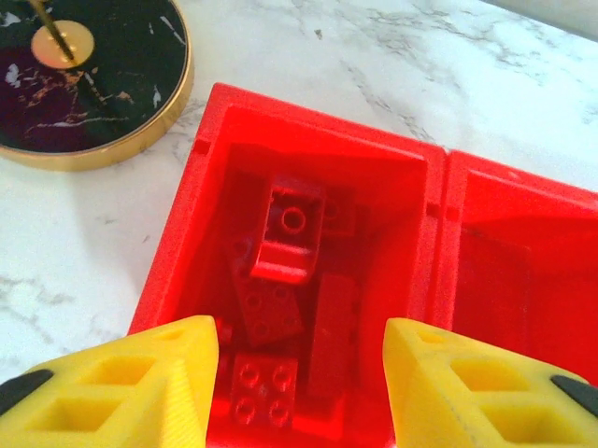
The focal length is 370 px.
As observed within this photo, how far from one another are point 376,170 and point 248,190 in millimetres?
85

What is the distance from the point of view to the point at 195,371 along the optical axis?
7.8cm

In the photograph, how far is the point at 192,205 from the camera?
0.16 m

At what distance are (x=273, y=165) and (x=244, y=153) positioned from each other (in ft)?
0.06

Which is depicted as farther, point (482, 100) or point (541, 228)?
point (482, 100)

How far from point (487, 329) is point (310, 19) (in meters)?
0.26

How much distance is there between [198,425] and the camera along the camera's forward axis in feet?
0.26

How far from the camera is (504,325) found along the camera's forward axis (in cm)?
24.6

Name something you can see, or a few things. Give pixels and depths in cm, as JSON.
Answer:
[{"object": "red bins", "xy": [182, 234], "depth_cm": 15.4}]

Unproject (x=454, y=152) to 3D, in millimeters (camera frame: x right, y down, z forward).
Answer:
(79, -35, 183)

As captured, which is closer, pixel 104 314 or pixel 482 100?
pixel 104 314

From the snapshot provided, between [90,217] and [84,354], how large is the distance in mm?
180

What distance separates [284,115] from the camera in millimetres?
175

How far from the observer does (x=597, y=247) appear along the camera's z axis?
0.678 feet

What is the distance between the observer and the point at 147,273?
0.22m

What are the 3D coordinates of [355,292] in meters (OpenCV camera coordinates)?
(0.033, 0.040, 0.210)

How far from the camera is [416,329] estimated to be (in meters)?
0.08

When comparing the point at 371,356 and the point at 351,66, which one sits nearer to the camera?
the point at 371,356
